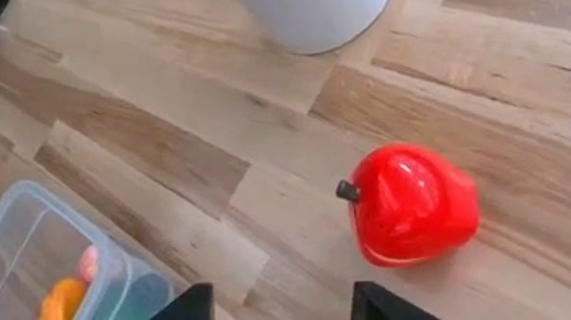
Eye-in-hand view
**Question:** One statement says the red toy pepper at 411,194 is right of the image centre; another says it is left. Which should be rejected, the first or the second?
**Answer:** The second.

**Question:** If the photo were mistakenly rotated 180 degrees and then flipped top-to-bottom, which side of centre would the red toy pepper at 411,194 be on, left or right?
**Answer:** Left.

